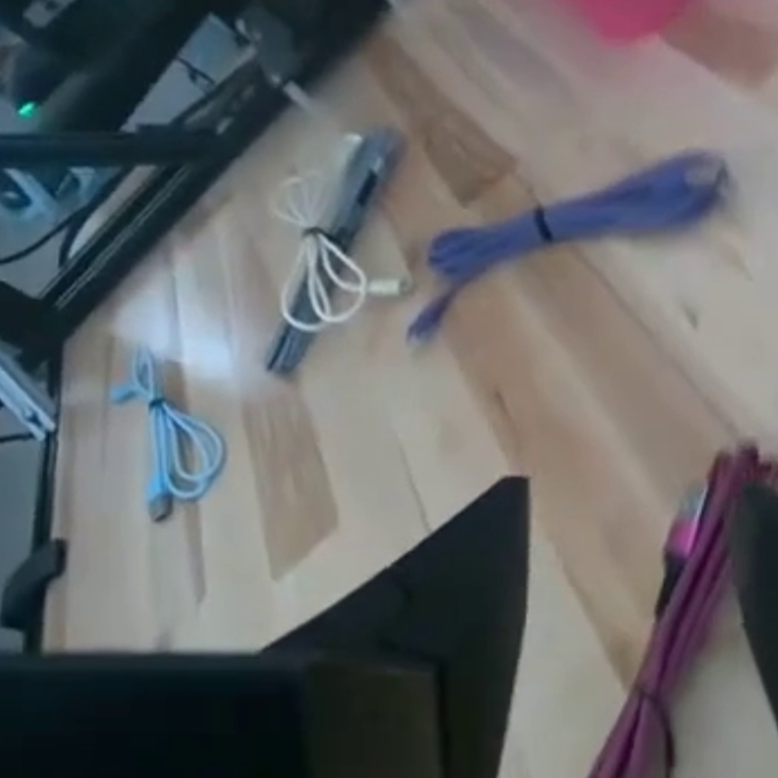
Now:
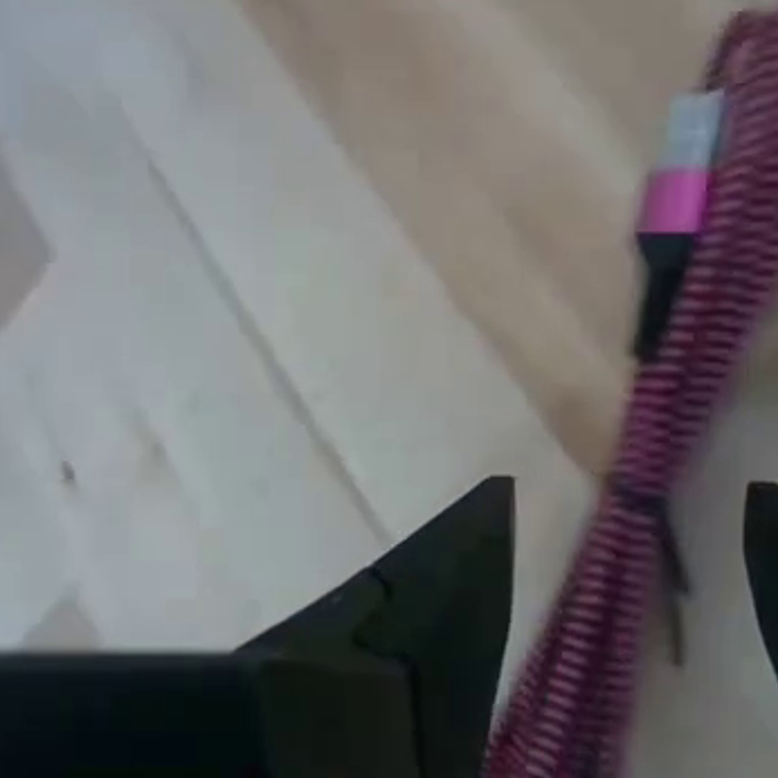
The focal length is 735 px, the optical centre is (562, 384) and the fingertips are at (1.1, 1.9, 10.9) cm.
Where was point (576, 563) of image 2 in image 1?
[610, 737]
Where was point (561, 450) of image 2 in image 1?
[613, 671]
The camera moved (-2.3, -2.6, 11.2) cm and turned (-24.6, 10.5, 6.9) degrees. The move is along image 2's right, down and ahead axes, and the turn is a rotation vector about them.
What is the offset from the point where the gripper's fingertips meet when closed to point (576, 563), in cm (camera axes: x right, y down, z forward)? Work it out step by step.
Same point in image 1: (610, 737)
Lens distortion: small
Without the rotation = (610, 737) rotated by (24.6, -10.5, -6.9) degrees = (495, 398)
Shift in y = 398 − 563 = -165 px
Pixels from centre = 398 − 384 = 14 px
Depth = (focal length × move down − pixels from centre × move ahead) ÷ shift = (735 × (-2.6) − 14 × 11.2) ÷ (-165) = (-1911 − 156.8) ÷ (-165) = -2067.8 ÷ (-165) = 12.5 cm
Right of the camera = (x − centre x) × depth ÷ focal length = (576 − 562) × 12.5 ÷ 735 = 0.2 cm
Down from the camera = (y − centre y) × depth ÷ focal length = (563 − 384) × 12.5 ÷ 735 = 3.0 cm
From the fingertips = (right, down, depth) − fingertips = (0.2, 3.0, 12.5) − (1.1, 1.9, 10.9) = (-0.9, 1.1, 1.6) cm
Between the fingers? maybe
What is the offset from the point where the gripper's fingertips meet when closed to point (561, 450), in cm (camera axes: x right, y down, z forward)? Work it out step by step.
Same point in image 1: (613, 671)
Lens distortion: small
Without the rotation = (613, 671) rotated by (24.6, -10.5, -6.9) degrees = (491, 342)
Shift in y = 342 − 450 = -108 px
Pixels from centre = 342 − 384 = -42 px
Depth = (focal length × move down − pixels from centre × move ahead) ÷ shift = (735 × (-2.6) − (-42) × 11.2) ÷ (-108) = (-1911 − (-470.4)) ÷ (-108) = -1440.6 ÷ (-108) = 13.3 cm
Right of the camera = (x − centre x) × depth ÷ focal length = (561 − 562) × 13.3 ÷ 735 = 0.0 cm
Down from the camera = (y − centre y) × depth ÷ focal length = (450 − 384) × 13.3 ÷ 735 = 1.2 cm
From the fingertips = (right, down, depth) − fingertips = (0.0, 1.2, 13.3) − (1.1, 1.9, 10.9) = (-1.1, -0.7, 2.4) cm
Between the fingers? no
